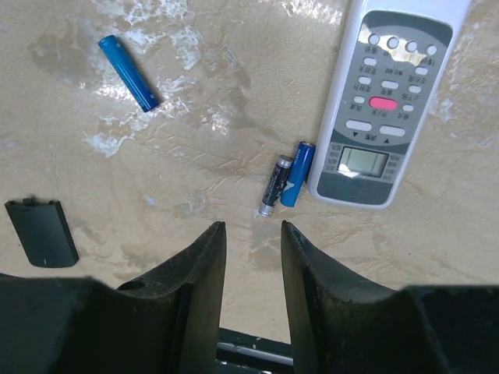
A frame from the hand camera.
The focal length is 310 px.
Would you say the small black back cover near x=40, y=225 or the blue battery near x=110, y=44 is farther from the gripper's fingertips?
small black back cover
Along the camera's axes, how far is it from the small black back cover near x=40, y=225 to the white remote near x=398, y=44 in each of left/right, up/down and forward/back? Give it in m. Positive means right and up and forward.
(0.226, 0.097, -0.072)
